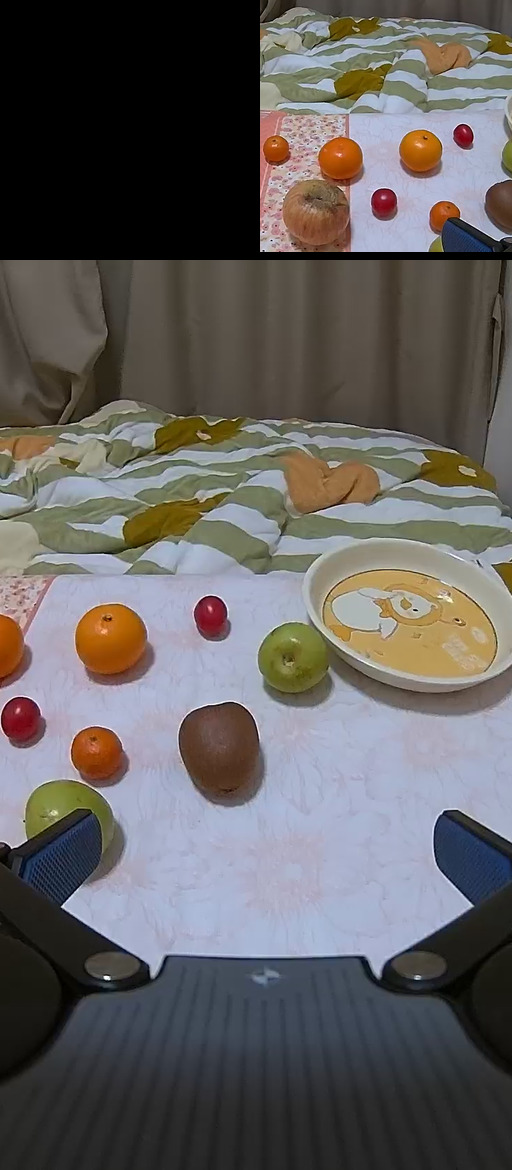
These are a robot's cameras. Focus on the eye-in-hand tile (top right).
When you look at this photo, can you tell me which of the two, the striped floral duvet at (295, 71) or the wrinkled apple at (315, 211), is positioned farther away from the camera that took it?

striped floral duvet

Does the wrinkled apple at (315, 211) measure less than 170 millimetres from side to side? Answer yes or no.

yes

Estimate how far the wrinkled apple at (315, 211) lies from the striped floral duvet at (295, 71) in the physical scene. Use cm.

79.1

